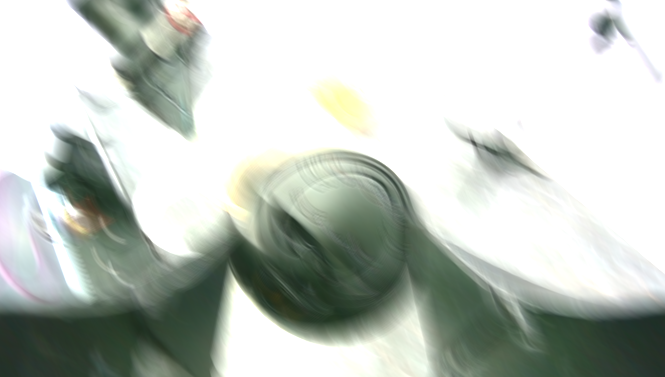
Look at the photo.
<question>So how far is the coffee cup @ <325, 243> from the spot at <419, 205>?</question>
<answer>51.9 centimeters</answer>
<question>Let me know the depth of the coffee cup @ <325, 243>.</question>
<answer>14.5 centimeters</answer>
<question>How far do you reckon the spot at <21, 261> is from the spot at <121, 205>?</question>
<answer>16.7 centimeters</answer>
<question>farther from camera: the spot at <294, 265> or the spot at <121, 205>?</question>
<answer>the spot at <121, 205></answer>
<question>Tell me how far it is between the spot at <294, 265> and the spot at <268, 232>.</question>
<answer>1.8 centimeters</answer>
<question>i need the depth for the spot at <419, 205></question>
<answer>63.6 centimeters</answer>
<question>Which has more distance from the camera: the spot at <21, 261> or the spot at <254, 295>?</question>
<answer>the spot at <21, 261></answer>
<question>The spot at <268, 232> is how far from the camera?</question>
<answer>14.3 centimeters</answer>
